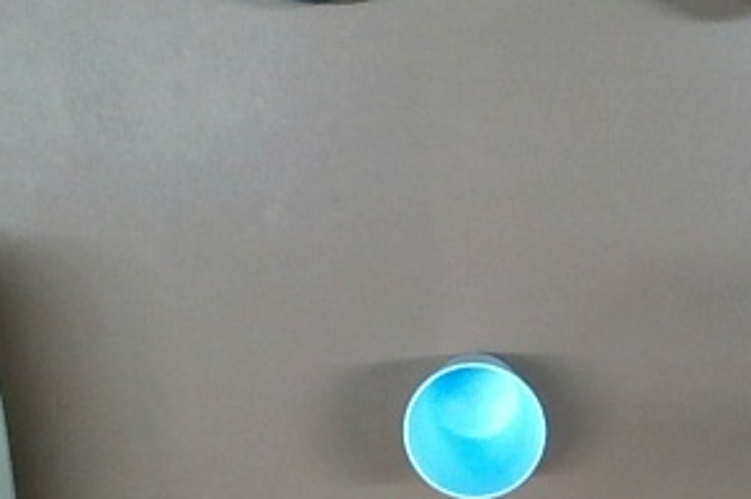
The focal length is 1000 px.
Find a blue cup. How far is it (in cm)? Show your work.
Position in the image: (471, 430)
Opposite edges: (426, 480), (524, 382)
Size in pixels = √((524 - 426)² + (480 - 382)²) = 139 px
Actual size ≈ 8.3 cm
Distance from the camera = focal length · actual size / size in pixels = 1000 · 8.3 / 139 = 59.7 cm
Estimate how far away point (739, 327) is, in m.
0.612
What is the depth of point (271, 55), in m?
0.578
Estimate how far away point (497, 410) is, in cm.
61.2
